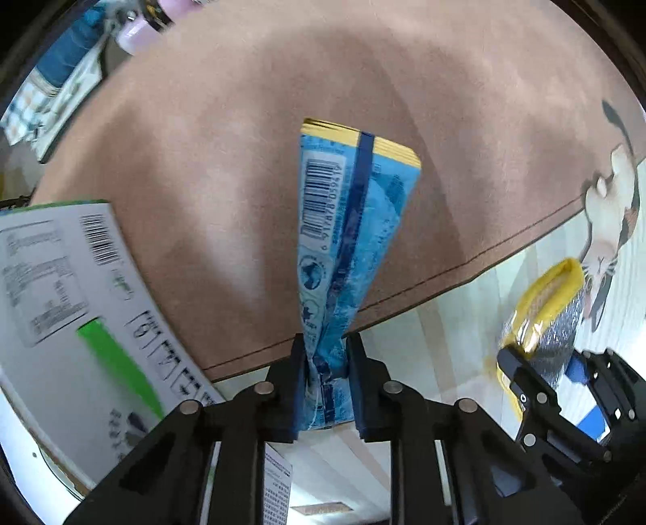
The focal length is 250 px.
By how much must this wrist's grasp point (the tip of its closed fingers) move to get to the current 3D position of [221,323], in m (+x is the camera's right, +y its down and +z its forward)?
(-0.056, -0.006, 0.002)

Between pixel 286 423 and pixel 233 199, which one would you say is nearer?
pixel 286 423

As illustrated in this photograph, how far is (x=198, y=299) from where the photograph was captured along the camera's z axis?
129 millimetres

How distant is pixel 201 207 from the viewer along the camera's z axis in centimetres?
11.4

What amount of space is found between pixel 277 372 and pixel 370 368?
0.037m

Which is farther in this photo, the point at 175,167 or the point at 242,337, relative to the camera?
the point at 242,337

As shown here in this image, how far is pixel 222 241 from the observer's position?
0.390 ft

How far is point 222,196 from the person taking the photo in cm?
11.2

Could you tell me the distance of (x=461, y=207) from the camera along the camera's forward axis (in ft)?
0.367

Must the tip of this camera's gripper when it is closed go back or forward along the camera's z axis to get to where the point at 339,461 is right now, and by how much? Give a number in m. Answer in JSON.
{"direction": "forward", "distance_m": 0.026}

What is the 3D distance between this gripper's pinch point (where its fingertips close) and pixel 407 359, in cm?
5.4

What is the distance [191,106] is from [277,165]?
0.211 ft

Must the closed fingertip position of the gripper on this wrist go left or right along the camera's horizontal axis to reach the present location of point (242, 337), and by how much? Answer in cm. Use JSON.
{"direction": "left", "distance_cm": 4.4}

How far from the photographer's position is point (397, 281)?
12.3cm

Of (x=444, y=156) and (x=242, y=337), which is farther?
(x=242, y=337)

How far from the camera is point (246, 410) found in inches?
2.65

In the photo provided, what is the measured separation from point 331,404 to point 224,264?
0.087 metres

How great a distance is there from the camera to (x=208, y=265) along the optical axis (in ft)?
0.404

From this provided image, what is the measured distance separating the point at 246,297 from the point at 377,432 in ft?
0.302

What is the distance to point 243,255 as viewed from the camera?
0.121 metres

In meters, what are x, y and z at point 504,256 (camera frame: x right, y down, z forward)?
(0.106, -0.009, 0.116)

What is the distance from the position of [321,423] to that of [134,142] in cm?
18.9

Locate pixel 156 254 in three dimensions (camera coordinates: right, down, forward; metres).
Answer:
(-0.096, -0.010, 0.123)

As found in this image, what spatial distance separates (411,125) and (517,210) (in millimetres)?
80

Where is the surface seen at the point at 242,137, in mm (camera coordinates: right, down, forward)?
(-38, -65, 105)
